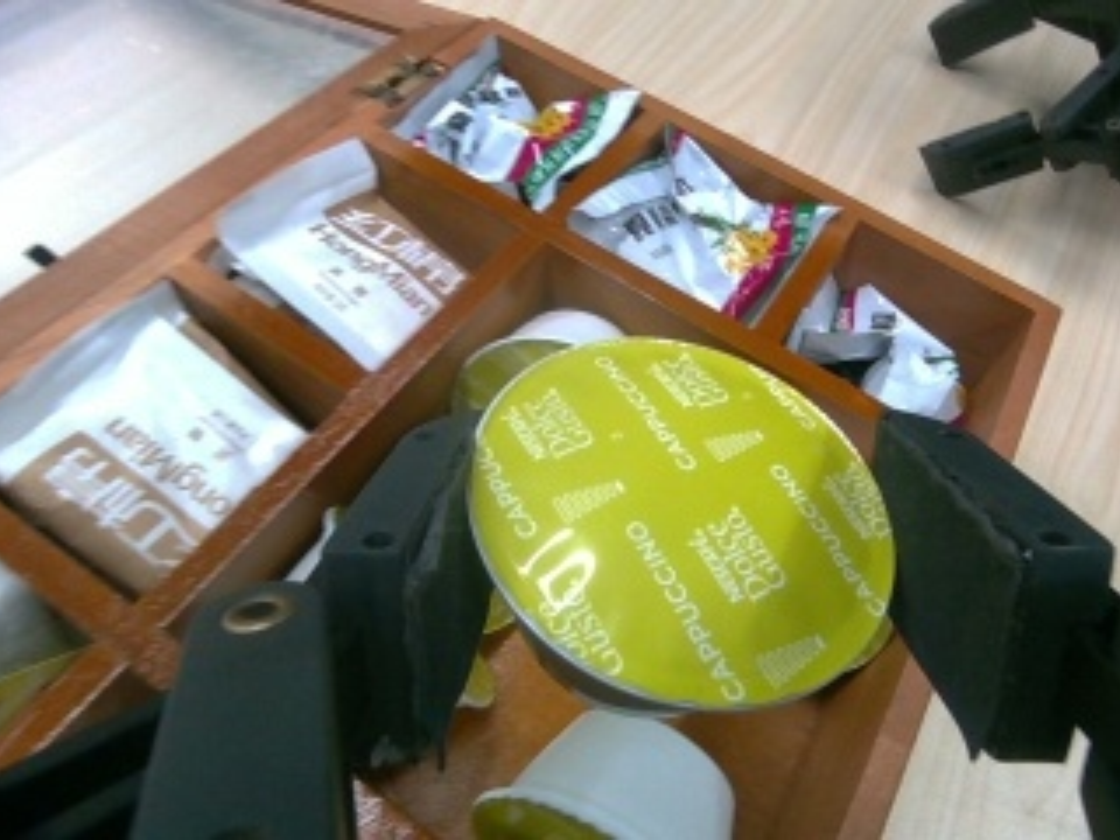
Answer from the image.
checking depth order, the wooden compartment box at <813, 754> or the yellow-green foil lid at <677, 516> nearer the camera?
That's the yellow-green foil lid.

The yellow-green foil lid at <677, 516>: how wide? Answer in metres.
0.050 m or so.

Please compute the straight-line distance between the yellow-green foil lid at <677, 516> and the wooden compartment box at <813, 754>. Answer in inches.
Straight line: 4.4 in.

